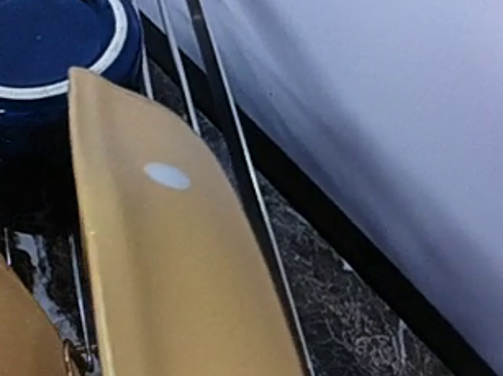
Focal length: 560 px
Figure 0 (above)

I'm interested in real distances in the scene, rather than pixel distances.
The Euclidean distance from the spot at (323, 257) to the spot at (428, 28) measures 5.5 in.
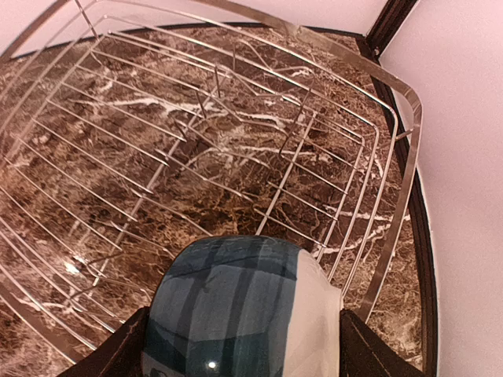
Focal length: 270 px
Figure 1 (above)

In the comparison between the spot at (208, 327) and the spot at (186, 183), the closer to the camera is the spot at (208, 327).
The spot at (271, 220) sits 10.6 in from the camera.
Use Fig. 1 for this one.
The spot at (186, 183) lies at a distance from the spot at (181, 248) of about 2.6 in.
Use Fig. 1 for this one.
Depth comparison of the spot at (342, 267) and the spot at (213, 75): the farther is the spot at (213, 75).
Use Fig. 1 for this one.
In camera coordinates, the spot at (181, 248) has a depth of 10.0 in.
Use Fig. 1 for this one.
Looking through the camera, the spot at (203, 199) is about 10.6 in away.
